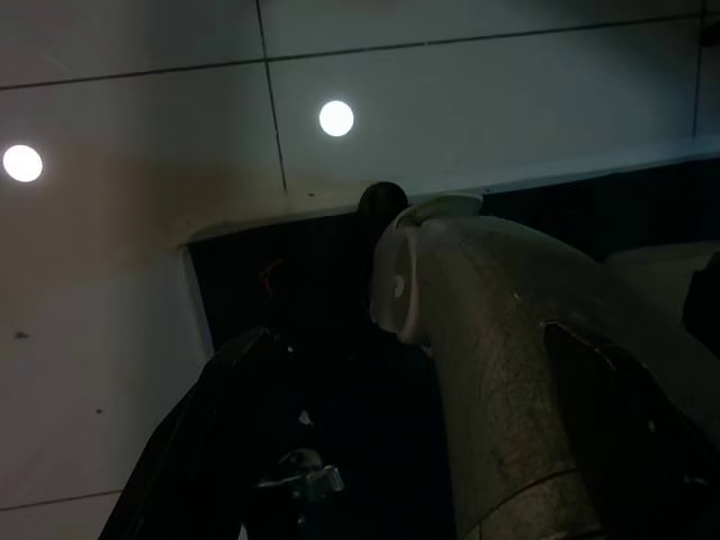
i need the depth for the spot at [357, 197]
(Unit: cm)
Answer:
around 60.4 centimetres
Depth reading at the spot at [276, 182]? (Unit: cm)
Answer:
around 59.1 centimetres
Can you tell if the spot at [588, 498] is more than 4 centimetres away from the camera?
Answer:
yes
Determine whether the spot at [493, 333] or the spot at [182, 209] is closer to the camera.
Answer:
the spot at [493, 333]
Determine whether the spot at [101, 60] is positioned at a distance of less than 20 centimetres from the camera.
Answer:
no
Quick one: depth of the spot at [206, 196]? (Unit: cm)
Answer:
around 58.1 centimetres
